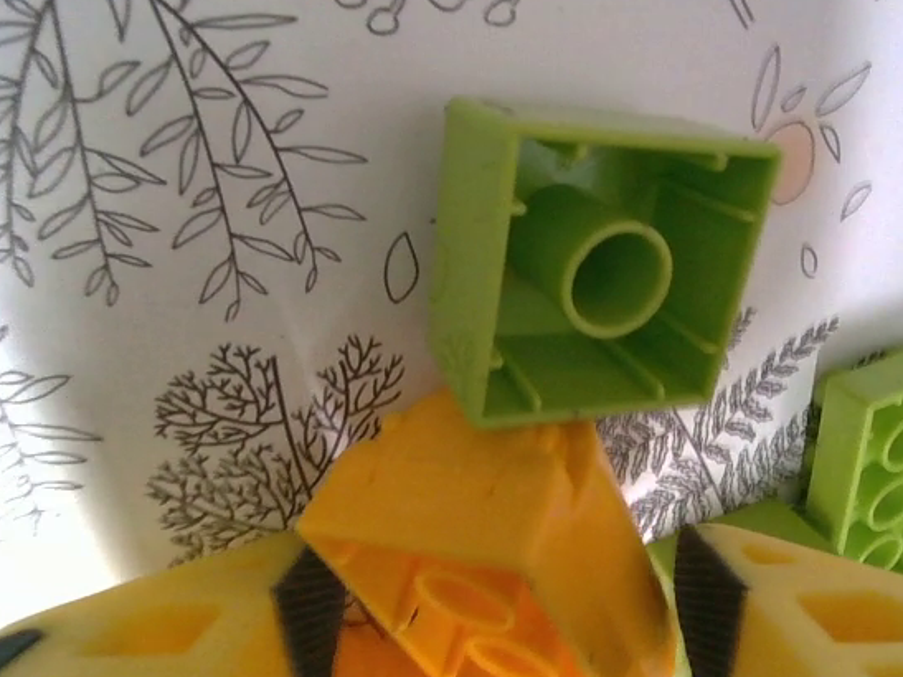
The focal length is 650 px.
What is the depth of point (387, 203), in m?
0.078
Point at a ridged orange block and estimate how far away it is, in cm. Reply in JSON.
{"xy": [487, 545], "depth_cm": 6.6}
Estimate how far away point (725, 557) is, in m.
0.076
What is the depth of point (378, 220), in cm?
7.9
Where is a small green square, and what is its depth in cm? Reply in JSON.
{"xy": [598, 231], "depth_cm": 6.5}
